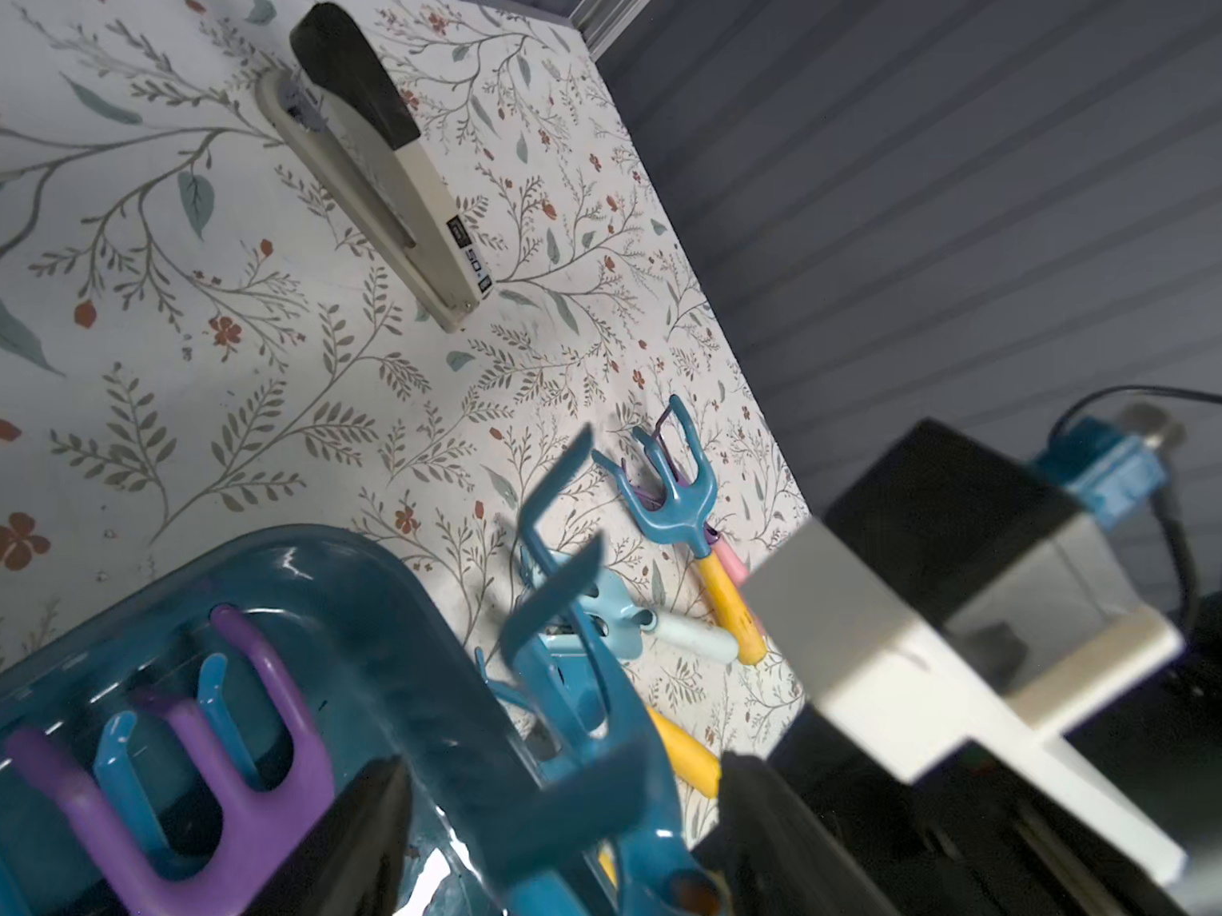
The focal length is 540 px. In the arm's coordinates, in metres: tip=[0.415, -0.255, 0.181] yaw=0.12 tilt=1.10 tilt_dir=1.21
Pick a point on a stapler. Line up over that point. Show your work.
Stapler: pixel (336, 111)
Spot straight below the gripper: (270, 769)
Gap right in the image ≈ -0.040 m (as if seen from straight overhead; perspective puts the point's pixel right of the landing spot)
Gap up in the image ≈ 0.277 m
Image right, in the arm's axes = (cos(yaw), sin(yaw)) = (cos(0.12), sin(0.12)) = (0.993, 0.120)
Image up, in the arm's axes = (-sin(yaw), cos(yaw)) = (-0.120, 0.993)
Move = gap right × image right + gap up × image up = -0.040 × (0.993, 0.120) + 0.277 × (-0.120, 0.993) = (-0.073, 0.270) m
Target = tip + move = (0.415, -0.255) + (-0.073, 0.270) = (0.342, 0.015) m
Distance to move = √((-0.073)² + 0.270²) = 0.280 m
Already lined up (within 0.02 m)? 0.280 ≥ 0.02, so no
